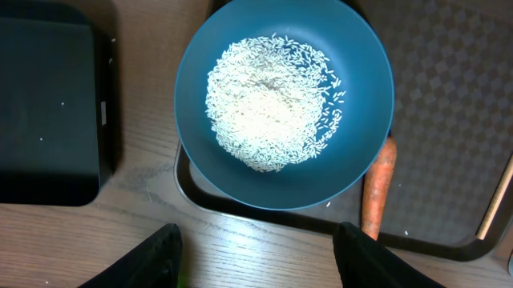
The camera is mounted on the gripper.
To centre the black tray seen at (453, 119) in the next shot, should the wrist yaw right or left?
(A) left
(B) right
B
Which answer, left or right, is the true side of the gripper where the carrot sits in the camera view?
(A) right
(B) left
A
